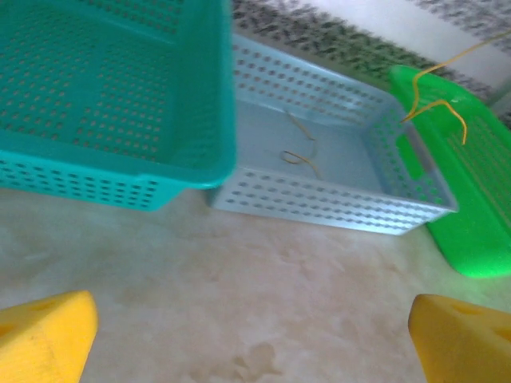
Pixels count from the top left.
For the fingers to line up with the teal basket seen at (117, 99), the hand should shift 14.9 cm left.
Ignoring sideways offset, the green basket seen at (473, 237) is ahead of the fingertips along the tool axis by 25.8 cm.
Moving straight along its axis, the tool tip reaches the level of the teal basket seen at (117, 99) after 28.6 cm.
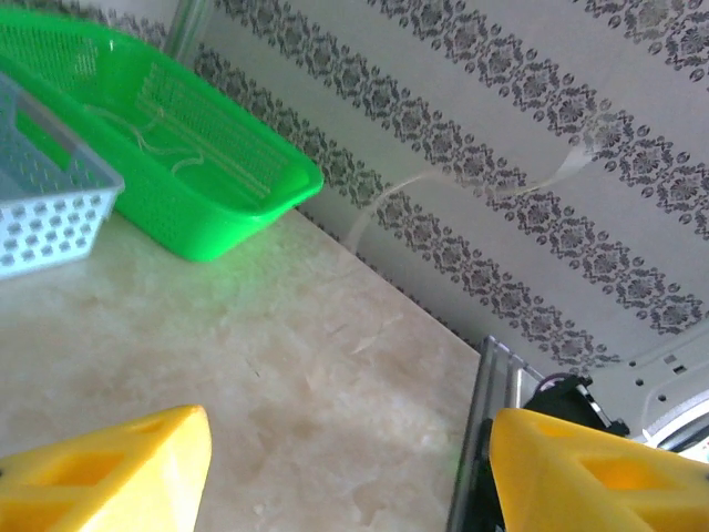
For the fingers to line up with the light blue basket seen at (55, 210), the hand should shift 22.1 cm left.
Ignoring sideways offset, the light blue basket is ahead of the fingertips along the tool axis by 23.9 cm.
